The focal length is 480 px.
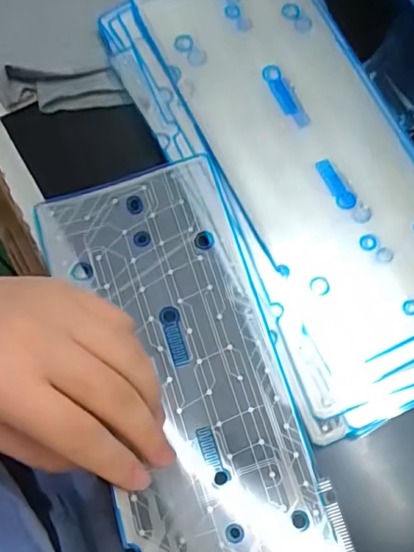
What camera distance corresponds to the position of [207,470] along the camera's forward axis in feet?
0.798

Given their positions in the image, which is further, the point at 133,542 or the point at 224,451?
the point at 224,451

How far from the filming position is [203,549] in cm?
21.7

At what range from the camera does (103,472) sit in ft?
0.693

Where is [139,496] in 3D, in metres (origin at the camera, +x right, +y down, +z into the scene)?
(-0.032, 0.109, 0.223)

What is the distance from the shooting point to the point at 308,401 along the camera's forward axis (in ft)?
0.829

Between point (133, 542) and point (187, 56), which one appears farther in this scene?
point (187, 56)

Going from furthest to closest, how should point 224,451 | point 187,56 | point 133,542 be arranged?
1. point 187,56
2. point 224,451
3. point 133,542

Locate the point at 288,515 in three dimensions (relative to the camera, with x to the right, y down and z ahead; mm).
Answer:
(44, 129, 232)

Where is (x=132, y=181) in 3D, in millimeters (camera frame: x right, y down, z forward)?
(-41, -50, 325)

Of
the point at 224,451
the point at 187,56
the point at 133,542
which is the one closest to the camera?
the point at 133,542

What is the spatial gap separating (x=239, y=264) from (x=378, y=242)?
8.2 cm

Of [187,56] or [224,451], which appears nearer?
[224,451]

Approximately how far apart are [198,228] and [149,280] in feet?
0.139

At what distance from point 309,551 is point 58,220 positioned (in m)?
0.241

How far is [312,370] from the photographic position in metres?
0.259

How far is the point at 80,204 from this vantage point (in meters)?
0.324

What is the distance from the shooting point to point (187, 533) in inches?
8.66

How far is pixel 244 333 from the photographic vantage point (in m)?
0.274

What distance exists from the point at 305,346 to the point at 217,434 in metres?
0.070

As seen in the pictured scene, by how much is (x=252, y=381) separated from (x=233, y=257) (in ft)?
0.247

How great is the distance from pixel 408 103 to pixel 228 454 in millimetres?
253

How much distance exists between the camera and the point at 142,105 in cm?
34.7
